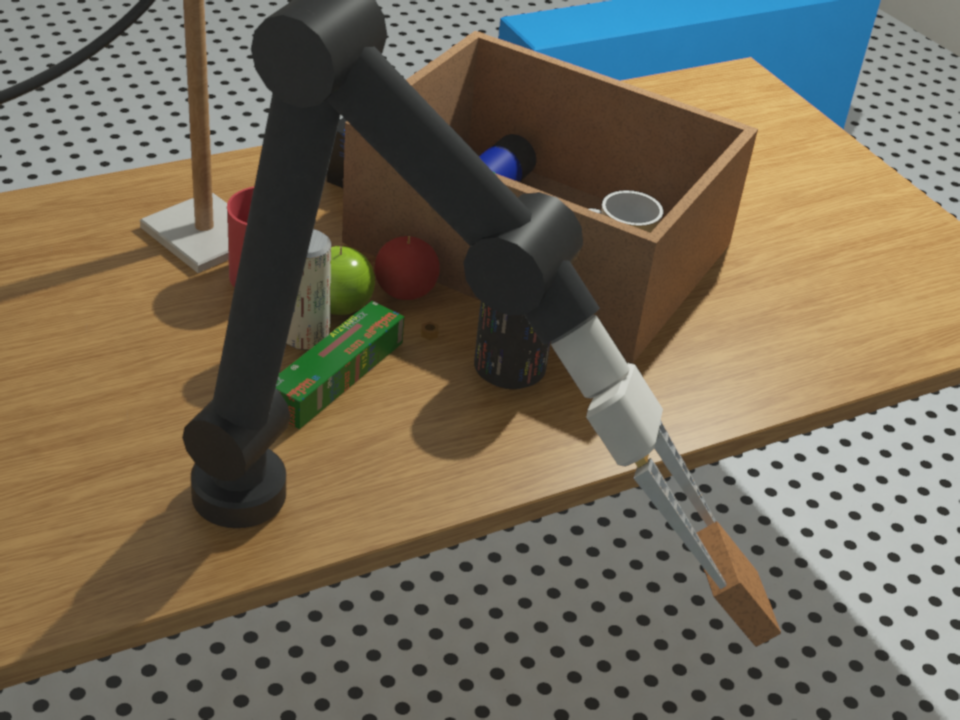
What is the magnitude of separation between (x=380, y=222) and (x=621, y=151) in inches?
13.41

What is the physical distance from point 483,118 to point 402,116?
86.6 centimetres

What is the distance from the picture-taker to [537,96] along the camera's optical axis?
1822 millimetres

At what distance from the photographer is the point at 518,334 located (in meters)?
1.490

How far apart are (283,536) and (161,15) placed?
2654mm

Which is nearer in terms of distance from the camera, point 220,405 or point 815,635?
point 220,405

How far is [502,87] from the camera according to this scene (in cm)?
184.3

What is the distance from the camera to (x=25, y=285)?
1.614 m

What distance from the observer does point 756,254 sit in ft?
5.881

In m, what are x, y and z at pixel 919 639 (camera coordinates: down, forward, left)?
(0.452, 2.260, -0.710)

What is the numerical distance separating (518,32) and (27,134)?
3.916 ft

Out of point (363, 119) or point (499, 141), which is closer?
point (363, 119)

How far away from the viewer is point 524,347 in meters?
1.503

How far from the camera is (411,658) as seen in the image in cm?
214.2

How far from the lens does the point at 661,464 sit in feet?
4.860

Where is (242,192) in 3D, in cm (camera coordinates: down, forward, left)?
(-19.5, 162.4, 27.6)

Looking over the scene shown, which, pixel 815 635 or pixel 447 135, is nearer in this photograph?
pixel 447 135
